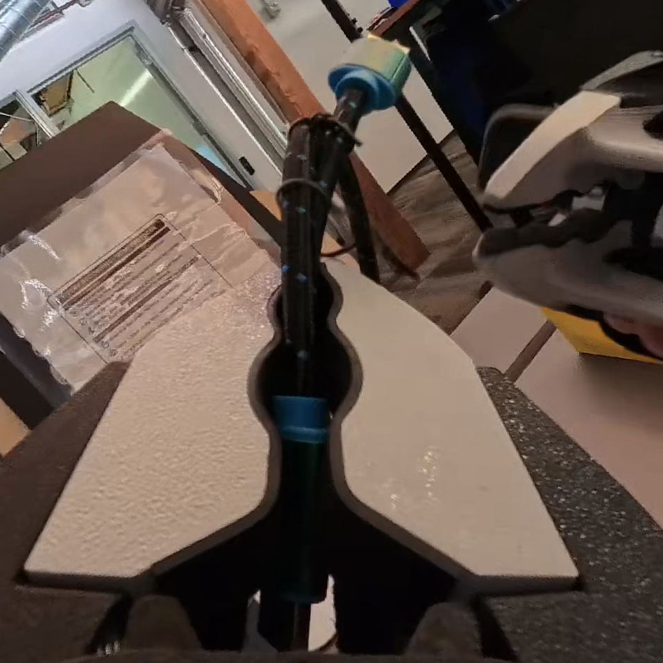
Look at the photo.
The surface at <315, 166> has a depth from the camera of twelve centimetres.
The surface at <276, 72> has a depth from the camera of three hundred one centimetres.
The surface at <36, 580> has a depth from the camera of six centimetres.
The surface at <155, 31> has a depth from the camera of four hundred one centimetres.
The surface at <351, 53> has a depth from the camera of fifteen centimetres.
